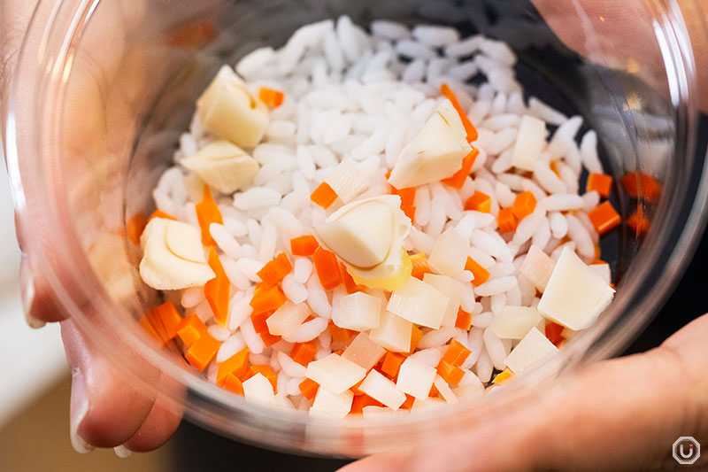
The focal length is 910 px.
the diced orange carrot located at x=218, y=289 physical width ... 0.2 in
true length of the diced orange carrot located at x=218, y=289 ... 0.6 in
camera depth of the diced orange carrot located at x=218, y=289 ... 6.8 in
